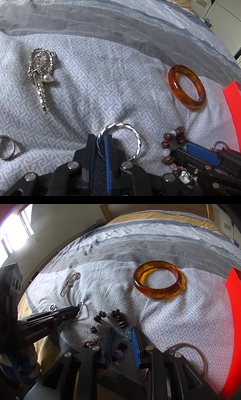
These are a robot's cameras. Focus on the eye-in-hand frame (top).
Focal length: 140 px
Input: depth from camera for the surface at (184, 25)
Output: The depth is 44.7 centimeters.
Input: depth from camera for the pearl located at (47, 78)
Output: The depth is 11.4 centimeters.
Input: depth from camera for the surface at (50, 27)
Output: The depth is 16.2 centimeters.
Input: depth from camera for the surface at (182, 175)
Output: The depth is 10.7 centimeters.
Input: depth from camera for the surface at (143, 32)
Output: The depth is 24.3 centimeters.
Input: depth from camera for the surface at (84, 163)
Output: The depth is 7.6 centimeters.
